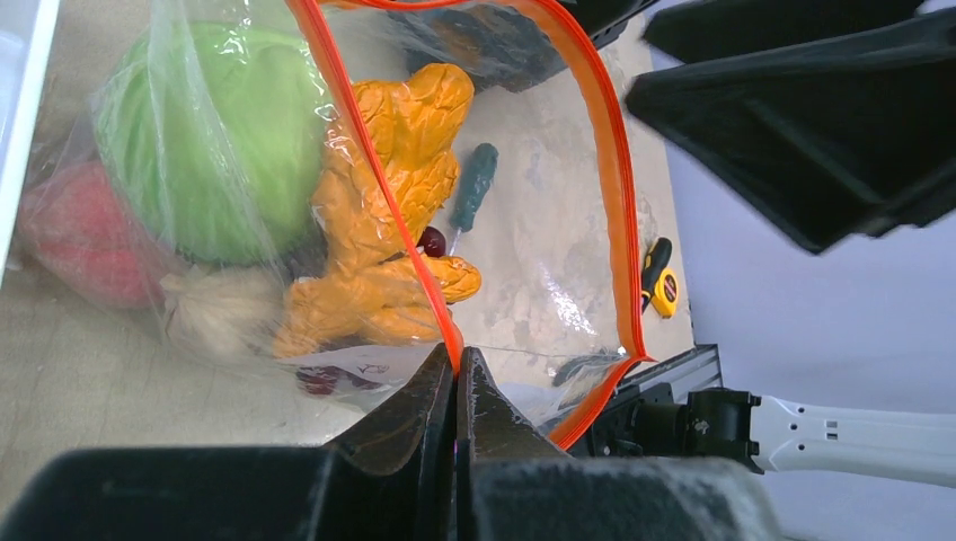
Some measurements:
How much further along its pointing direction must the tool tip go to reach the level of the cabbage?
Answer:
67 mm
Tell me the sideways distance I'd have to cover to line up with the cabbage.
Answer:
83 mm left
